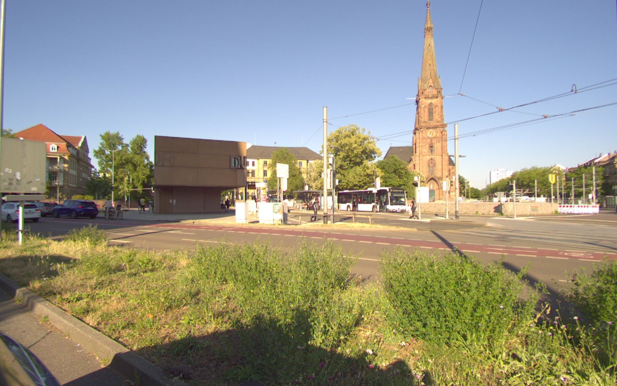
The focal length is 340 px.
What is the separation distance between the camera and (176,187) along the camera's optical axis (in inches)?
1328

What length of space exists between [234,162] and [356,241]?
2603cm

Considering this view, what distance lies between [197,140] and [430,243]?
2802cm

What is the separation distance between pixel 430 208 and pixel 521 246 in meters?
35.6

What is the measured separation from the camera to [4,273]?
20.0 ft

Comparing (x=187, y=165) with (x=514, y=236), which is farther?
(x=187, y=165)

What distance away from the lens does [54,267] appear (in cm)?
696

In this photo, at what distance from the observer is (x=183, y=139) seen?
1334 inches

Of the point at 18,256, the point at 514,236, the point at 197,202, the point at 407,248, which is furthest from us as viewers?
the point at 197,202

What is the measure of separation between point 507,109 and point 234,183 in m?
26.6

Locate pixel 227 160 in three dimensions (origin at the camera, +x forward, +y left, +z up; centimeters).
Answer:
(3564, 848, 333)

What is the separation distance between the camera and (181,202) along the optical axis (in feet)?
121

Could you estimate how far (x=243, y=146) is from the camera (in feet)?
119

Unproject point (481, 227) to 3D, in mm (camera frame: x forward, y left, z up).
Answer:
(21156, -10585, -2013)

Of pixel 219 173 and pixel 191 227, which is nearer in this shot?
pixel 191 227

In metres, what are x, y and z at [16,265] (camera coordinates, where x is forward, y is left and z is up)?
(7.03, 6.11, -1.48)

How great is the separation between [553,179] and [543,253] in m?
35.6

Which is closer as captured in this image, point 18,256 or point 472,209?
point 18,256

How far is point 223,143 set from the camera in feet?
116

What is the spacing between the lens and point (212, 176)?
35.0 metres

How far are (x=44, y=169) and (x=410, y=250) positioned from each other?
39.3 feet

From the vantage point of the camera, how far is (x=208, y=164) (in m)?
34.8

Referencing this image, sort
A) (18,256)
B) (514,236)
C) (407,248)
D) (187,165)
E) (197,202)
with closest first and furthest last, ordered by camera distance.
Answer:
(18,256)
(407,248)
(514,236)
(187,165)
(197,202)
